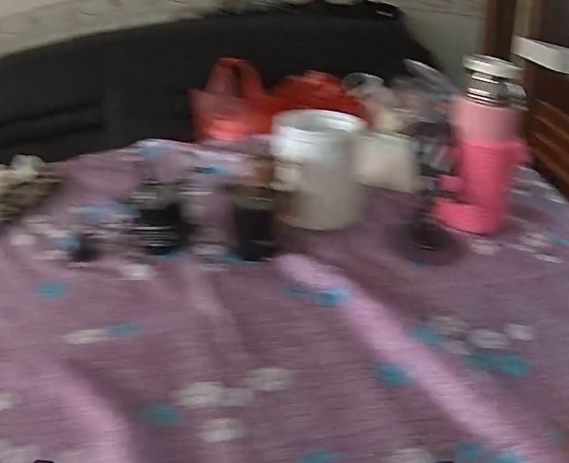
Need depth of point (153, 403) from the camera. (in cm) 30.9 centimeters
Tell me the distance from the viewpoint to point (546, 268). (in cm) 45.5 centimeters
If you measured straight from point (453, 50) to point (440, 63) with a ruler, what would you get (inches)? 3.3 inches
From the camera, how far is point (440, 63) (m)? 1.812 meters
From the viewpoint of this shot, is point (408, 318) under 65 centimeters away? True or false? True
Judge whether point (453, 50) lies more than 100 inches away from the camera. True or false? False
